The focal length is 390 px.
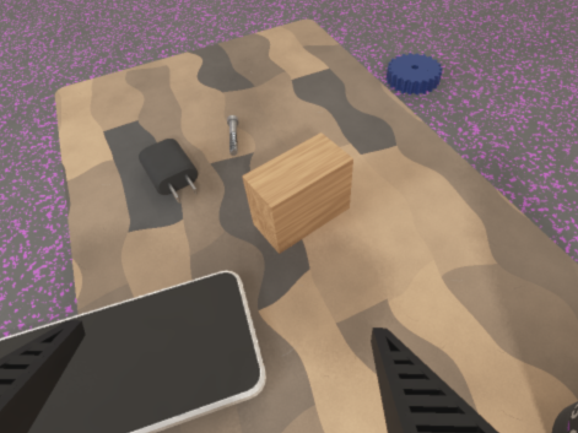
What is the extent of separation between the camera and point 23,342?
0.687 ft

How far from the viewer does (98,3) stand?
485mm

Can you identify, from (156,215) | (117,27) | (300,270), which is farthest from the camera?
(117,27)

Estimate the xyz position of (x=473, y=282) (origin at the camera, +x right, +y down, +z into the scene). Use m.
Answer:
(0.104, 0.038, 0.220)

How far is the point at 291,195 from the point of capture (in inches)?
8.24

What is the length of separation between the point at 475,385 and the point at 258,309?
0.378 feet

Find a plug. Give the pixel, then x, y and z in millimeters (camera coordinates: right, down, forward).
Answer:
(168, 167), at (-82, -34, 268)

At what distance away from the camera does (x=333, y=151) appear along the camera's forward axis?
228mm

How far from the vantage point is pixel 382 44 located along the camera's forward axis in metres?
0.381

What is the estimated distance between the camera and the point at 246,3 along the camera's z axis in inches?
18.01

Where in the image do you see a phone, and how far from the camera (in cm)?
[149,363], 19.8 cm

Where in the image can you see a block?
(300, 190)

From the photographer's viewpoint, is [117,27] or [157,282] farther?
[117,27]

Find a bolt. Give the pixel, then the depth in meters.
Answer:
(232, 134), 0.302 meters

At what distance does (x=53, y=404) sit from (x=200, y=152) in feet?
0.605

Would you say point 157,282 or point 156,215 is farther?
point 156,215

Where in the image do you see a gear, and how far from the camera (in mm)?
(414,74), 326 mm

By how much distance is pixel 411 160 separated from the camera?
282mm

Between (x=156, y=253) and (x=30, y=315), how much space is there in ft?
0.251

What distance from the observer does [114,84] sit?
0.370m

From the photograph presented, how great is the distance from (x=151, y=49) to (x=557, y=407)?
17.19 inches

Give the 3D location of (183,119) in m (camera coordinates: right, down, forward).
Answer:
(-0.089, -0.082, 0.330)
